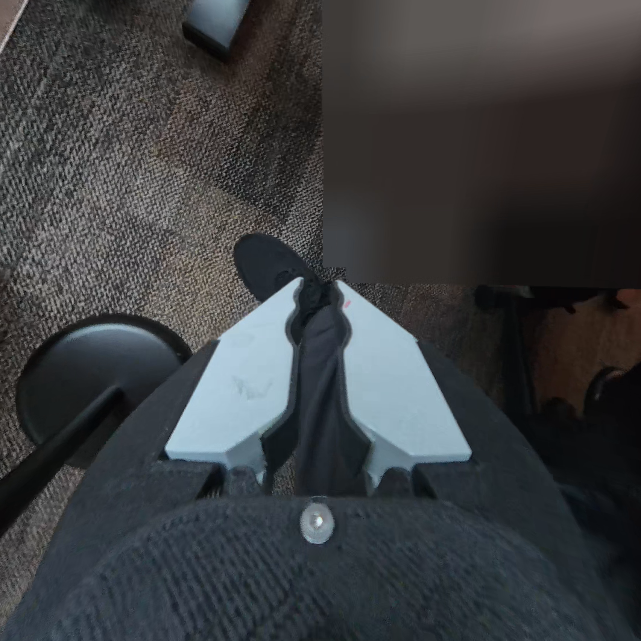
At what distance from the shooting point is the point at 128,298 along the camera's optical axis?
494 millimetres

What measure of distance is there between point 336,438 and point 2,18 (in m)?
0.73

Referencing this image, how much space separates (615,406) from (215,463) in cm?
59.5

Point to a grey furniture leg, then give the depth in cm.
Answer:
(221, 0), 48.8 cm

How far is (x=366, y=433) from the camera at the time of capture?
6.9cm

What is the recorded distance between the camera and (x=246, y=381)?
0.08 m

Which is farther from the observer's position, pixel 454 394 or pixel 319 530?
pixel 454 394

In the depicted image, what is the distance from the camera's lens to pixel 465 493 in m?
0.06

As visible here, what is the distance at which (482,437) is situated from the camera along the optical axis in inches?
2.68

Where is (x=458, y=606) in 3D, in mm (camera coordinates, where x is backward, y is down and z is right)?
(-43, 39, 19)

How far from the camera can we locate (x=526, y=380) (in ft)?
2.01

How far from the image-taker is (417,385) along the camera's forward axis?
0.08m

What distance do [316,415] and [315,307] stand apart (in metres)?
0.15

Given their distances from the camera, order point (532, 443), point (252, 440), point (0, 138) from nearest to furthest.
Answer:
1. point (252, 440)
2. point (532, 443)
3. point (0, 138)

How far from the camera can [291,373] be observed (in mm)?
84

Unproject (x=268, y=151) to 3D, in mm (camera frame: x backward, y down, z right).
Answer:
(-557, -316, -97)

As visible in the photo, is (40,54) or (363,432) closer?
(363,432)

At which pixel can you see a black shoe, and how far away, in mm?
[268, 263], 555 mm

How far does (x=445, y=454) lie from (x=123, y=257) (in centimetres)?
56.2

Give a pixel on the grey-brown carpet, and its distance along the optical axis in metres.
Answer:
(115,184), 0.479 metres
